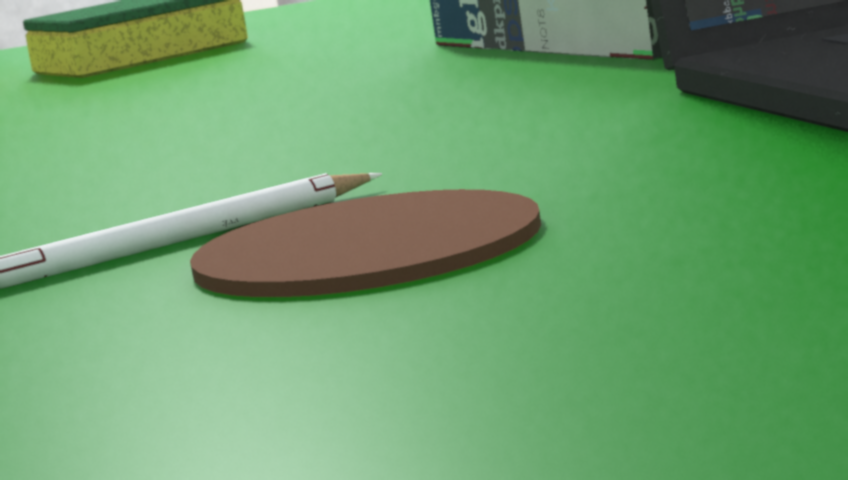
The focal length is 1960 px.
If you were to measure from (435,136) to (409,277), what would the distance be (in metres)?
0.20

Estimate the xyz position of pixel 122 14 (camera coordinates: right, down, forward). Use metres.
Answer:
(-0.154, -0.115, 1.000)

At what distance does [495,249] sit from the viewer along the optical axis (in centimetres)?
48.8

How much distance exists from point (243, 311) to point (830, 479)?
0.20 meters

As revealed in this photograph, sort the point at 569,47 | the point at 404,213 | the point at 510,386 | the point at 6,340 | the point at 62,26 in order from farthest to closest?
the point at 62,26, the point at 569,47, the point at 404,213, the point at 6,340, the point at 510,386

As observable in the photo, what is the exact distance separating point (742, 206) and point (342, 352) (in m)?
0.13

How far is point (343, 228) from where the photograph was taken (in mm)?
529

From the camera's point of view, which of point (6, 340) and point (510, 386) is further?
point (6, 340)

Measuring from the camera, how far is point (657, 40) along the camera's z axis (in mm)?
766

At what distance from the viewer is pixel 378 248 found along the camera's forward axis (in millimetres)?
499

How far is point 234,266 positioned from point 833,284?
16.0 cm

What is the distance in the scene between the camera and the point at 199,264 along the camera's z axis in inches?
20.14

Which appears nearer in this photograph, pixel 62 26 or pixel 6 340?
pixel 6 340

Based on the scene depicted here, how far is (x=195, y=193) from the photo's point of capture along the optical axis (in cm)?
63.4

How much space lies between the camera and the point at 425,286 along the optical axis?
470 mm

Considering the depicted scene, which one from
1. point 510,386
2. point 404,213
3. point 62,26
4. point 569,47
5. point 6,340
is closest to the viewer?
point 510,386

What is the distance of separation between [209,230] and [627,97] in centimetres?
19.0

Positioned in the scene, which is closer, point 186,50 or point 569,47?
point 569,47

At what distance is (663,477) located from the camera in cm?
32.2

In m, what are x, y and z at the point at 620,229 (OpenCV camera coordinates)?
(0.050, -0.003, 0.497)

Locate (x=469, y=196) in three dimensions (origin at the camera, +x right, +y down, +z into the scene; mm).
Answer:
(13, -12, 545)

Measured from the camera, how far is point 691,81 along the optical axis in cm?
67.0

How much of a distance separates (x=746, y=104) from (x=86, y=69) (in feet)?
1.50
